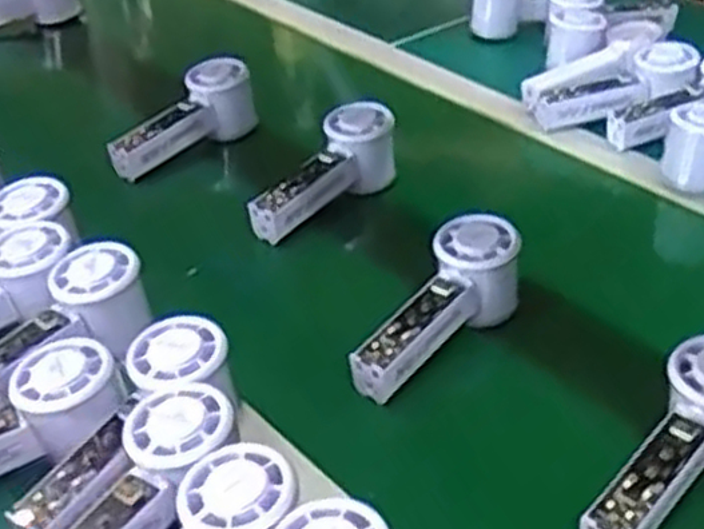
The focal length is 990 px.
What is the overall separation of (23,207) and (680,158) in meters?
0.515

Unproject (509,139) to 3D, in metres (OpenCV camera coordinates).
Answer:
(0.220, -0.174, 1.365)

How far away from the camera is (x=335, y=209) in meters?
0.821

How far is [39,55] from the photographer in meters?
1.218

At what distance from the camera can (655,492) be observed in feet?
1.666

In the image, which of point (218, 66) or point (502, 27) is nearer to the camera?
point (218, 66)

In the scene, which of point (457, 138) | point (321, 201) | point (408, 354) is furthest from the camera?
point (457, 138)

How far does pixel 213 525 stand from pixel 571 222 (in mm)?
1014

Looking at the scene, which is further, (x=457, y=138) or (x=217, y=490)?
(x=457, y=138)

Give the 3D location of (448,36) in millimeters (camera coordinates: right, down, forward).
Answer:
(112, -265, 1144)

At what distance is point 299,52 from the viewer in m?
1.342

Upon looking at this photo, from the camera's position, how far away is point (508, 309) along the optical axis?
679 millimetres

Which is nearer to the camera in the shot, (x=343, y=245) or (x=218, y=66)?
(x=343, y=245)

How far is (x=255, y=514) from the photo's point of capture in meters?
0.469

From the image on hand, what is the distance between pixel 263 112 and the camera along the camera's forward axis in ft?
4.420

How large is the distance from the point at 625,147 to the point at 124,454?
543 millimetres

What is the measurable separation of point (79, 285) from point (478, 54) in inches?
25.47

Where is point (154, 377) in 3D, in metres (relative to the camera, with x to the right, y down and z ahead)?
(-0.111, 0.063, 0.559)

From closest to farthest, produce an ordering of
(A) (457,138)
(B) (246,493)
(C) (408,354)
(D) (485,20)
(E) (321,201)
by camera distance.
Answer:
(B) (246,493) < (C) (408,354) < (E) (321,201) < (D) (485,20) < (A) (457,138)

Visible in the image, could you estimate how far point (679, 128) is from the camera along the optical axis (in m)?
0.800

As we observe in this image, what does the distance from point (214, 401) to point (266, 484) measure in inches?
2.69

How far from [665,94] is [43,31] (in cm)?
73.4

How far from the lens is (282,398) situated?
779 millimetres
